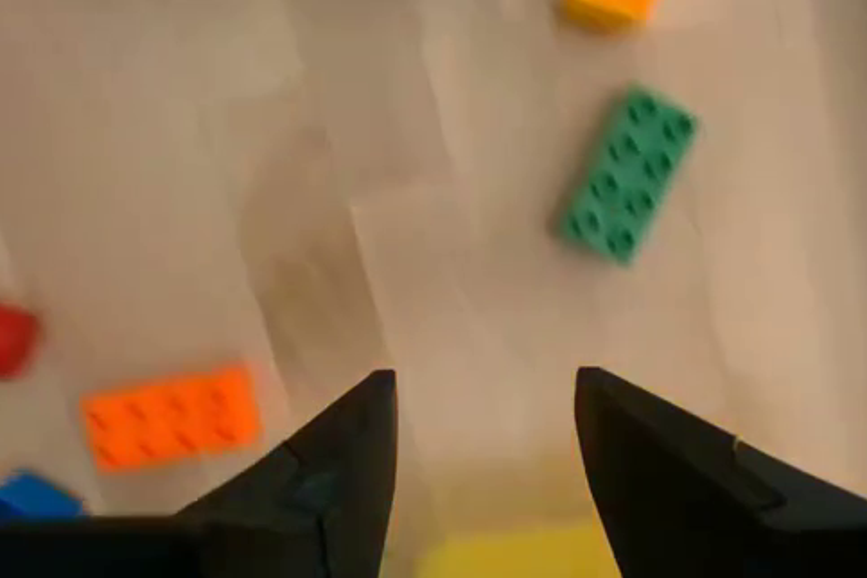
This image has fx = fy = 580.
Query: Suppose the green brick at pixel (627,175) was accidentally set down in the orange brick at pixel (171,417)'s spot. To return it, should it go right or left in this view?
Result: Right
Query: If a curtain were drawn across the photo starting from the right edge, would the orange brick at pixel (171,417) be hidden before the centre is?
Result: No
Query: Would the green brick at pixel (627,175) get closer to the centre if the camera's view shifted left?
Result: No
